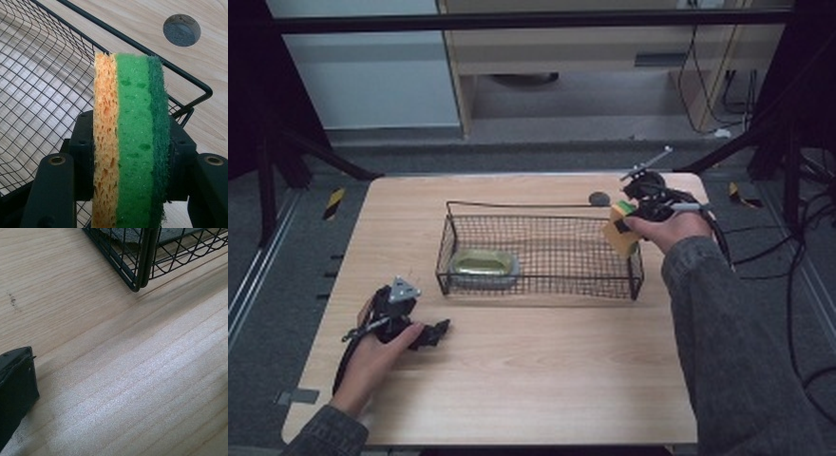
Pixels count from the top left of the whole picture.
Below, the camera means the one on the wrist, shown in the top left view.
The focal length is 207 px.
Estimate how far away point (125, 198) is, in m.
0.071
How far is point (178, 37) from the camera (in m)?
0.268
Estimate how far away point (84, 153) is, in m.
0.075
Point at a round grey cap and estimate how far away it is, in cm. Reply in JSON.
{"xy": [182, 29], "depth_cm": 27.3}
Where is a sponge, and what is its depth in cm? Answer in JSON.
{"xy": [130, 90], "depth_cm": 7.7}
